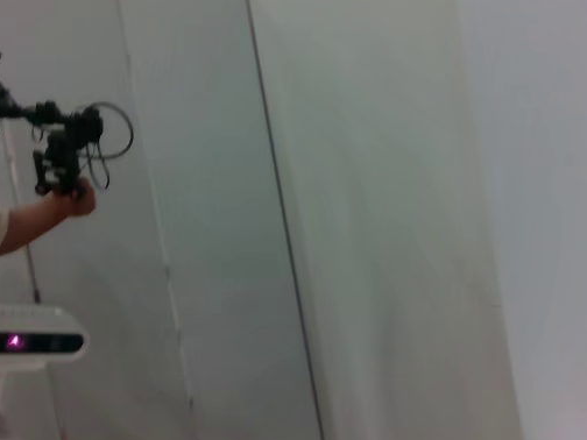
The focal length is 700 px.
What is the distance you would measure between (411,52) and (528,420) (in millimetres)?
552

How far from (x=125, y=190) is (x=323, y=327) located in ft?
1.996

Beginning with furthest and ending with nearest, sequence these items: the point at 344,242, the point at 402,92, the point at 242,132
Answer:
the point at 242,132 > the point at 344,242 > the point at 402,92

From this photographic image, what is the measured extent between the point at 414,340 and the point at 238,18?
3.127 feet

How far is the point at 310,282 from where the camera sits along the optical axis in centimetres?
180.3

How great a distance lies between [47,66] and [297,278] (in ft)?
2.657

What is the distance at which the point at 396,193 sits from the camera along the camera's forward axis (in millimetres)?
1213

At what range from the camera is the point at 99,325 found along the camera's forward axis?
183.2 centimetres

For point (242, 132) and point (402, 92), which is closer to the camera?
point (402, 92)

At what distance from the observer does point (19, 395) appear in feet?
6.071

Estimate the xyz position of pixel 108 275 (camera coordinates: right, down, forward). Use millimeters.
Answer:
(-472, 142, 1818)

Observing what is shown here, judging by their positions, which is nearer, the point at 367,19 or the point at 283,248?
the point at 367,19

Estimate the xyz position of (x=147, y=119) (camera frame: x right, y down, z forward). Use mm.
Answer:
(-363, -251, 1765)

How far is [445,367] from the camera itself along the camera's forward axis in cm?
116.1

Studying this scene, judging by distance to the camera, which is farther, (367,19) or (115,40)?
(115,40)

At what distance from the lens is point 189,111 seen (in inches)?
70.15

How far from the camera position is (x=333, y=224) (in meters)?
1.543

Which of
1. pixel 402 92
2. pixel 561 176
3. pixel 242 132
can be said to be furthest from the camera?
pixel 242 132

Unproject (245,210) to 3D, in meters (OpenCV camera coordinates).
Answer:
(-0.128, -0.026, 1.860)

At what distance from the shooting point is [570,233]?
0.695 metres

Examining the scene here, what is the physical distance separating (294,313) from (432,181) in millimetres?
925

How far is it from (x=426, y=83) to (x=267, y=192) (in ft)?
2.864

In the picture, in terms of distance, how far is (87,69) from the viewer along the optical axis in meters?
1.696
